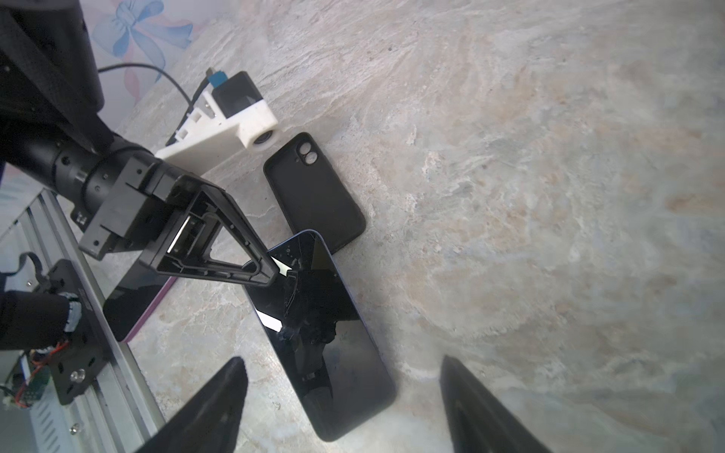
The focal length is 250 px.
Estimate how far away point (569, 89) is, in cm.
24.9
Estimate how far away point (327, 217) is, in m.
0.28
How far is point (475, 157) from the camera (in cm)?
25.4
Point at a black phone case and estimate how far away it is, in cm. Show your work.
Position in the image: (313, 191)
Edge pixels: (284, 215), (339, 178)
Span in the image = sqrt((339 - 284)^2 + (215 - 178)^2) = 66 px
Real span: about 7.5 cm
Depth = focal length * real span / span in the image = 250 * 7.5 / 66 = 28.4 cm
